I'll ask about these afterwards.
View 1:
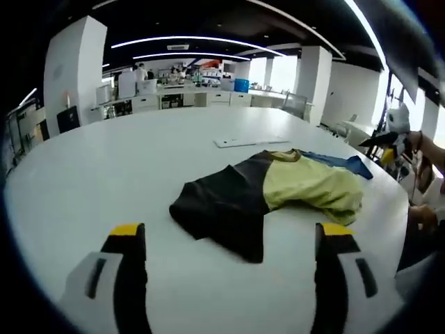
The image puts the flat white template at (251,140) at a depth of 0.49 meters.
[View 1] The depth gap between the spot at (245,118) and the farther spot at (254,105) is 2.36 meters.
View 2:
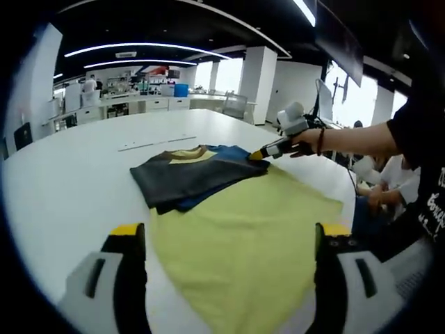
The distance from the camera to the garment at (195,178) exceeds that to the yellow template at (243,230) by 0.09 meters.
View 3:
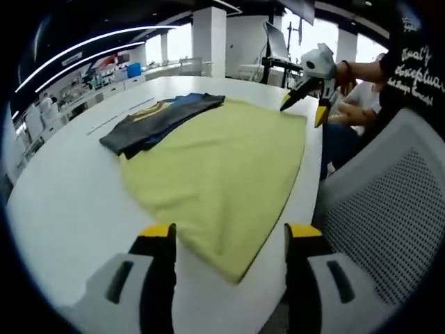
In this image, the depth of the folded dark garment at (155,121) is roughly 0.29 meters.
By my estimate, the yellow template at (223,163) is 0.20 meters from the camera.
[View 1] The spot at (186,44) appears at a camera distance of 4.51 meters.
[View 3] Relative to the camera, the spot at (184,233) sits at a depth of 0.13 meters.
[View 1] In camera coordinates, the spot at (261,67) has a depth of 5.68 meters.
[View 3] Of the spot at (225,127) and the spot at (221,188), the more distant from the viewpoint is the spot at (225,127).
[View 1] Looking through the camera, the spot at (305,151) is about 0.46 meters away.
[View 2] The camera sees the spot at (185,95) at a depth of 2.42 meters.
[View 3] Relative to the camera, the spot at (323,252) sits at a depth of 0.06 meters.
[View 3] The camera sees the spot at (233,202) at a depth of 0.16 meters.
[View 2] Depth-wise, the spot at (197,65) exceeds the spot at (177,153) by 5.18 meters.
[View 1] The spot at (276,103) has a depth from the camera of 3.13 meters.
